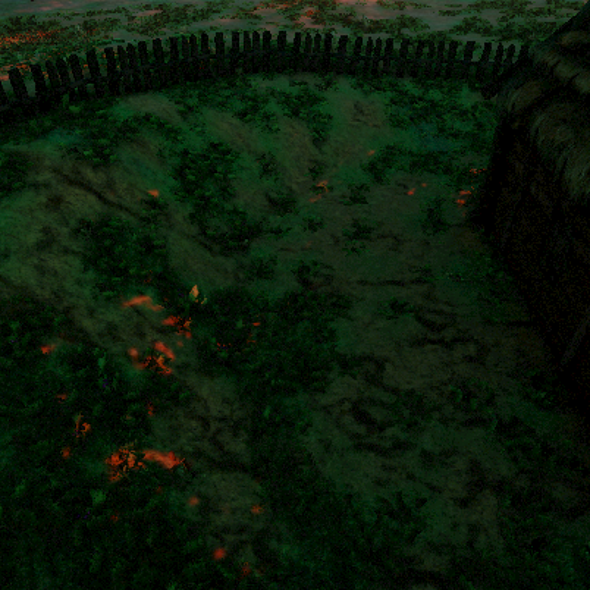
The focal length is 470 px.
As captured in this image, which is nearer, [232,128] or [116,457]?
[116,457]

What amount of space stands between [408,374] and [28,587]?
267 inches

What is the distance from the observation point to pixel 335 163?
16.2m

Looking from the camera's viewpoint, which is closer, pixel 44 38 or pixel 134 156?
pixel 134 156

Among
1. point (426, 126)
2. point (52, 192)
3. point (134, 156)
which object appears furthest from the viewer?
point (426, 126)

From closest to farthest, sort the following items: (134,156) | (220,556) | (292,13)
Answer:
(220,556), (134,156), (292,13)

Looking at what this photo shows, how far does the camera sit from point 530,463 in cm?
734

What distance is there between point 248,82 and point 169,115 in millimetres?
4214

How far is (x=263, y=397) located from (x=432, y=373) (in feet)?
10.7

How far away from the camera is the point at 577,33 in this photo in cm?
1016

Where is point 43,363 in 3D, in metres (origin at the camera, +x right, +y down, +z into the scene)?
(-3.86, 1.07, 7.01)

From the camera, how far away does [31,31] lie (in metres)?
28.4

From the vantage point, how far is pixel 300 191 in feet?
49.8

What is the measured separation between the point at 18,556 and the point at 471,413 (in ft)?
23.2

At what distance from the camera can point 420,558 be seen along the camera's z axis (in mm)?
6175

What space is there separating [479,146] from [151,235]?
12535 millimetres

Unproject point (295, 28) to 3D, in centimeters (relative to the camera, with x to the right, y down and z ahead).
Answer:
(-1, -1491, 2848)

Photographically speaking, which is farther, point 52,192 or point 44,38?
point 44,38

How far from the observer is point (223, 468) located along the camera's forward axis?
23.0 ft

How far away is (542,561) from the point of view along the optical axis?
20.1ft

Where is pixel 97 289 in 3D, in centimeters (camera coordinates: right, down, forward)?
(-368, -6, 870)

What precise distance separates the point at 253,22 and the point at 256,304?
24.9 m

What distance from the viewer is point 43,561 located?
4.89 meters
